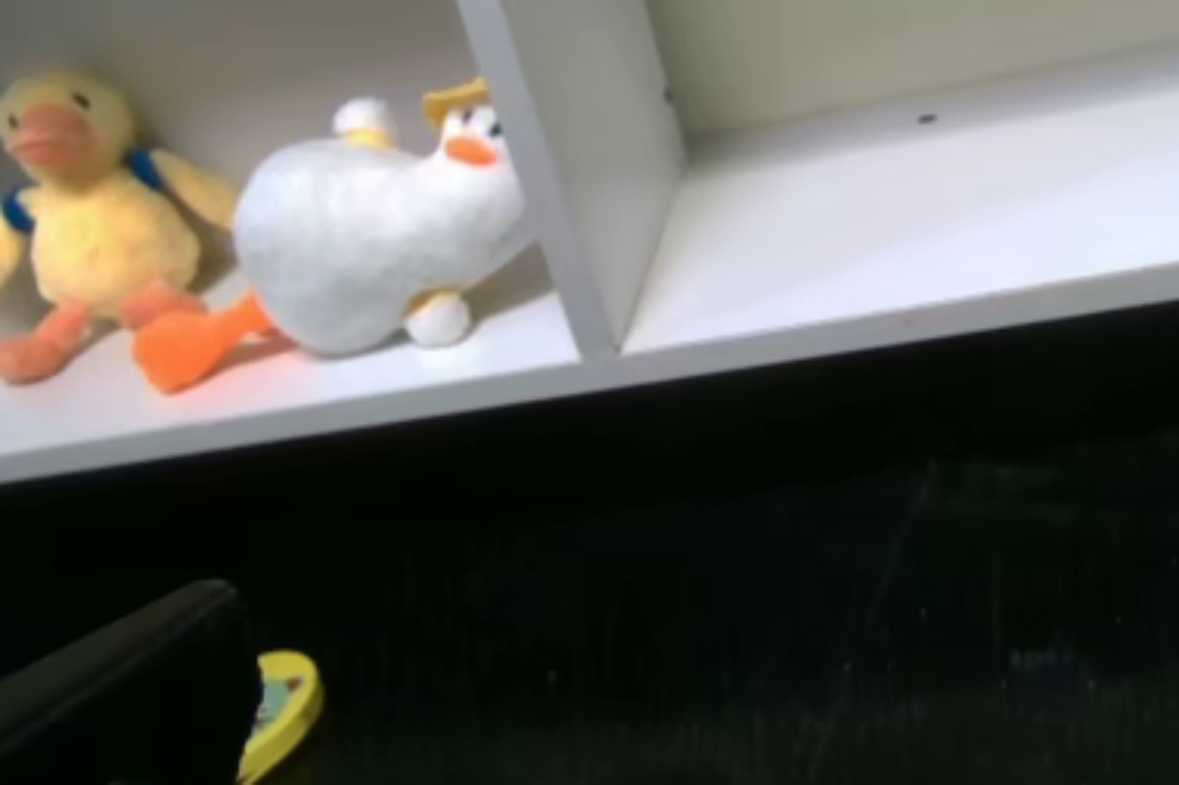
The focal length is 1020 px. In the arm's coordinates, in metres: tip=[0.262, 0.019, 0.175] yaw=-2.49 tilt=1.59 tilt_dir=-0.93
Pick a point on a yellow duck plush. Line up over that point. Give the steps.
Yellow duck plush: at (79, 212)
Spot straight below the gripper: below the picture
Offset right in the picture ≈ -0.300 m
Offset up in the picture ≈ 0.321 m
Picture right, in the arm's axes = (cos(yaw), sin(yaw)) = (cos(-2.49), sin(-2.49)) = (-0.795, -0.606)
Picture up, in the arm's axes = (-sin(yaw), cos(yaw)) = (0.606, -0.795)
Move = offset right * picture right + offset up * picture up = -0.300 * (-0.795, -0.606) + 0.321 * (0.606, -0.795) = (0.433, -0.073) m
Goal = tip + move = (0.262, 0.019) + (0.433, -0.073) = (0.695, -0.054) m
Length of the move = sqrt(0.433^2 + (-0.073)^2) = 0.439 m
Lined up before moving (within 0.02 m)? 0.439 >= 0.02, so no
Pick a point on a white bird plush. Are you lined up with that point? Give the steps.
White bird plush: at (373, 240)
Spot straight below the gripper: below the picture
Offset right in the picture ≈ -0.139 m
Offset up in the picture ≈ 0.235 m
Picture right, in the arm's axes = (cos(yaw), sin(yaw)) = (cos(-2.49), sin(-2.49)) = (-0.795, -0.606)
Picture up, in the arm's axes = (-sin(yaw), cos(yaw)) = (0.606, -0.795)
Move = offset right * picture right + offset up * picture up = -0.139 * (-0.795, -0.606) + 0.235 * (0.606, -0.795) = (0.253, -0.103) m
Goal = tip + move = (0.262, 0.019) + (0.253, -0.103) = (0.515, -0.084) m
Length of the move = sqrt(0.253^2 + (-0.103)^2) = 0.273 m
Lined up (within 0.02 m)? 0.273 >= 0.02, so no
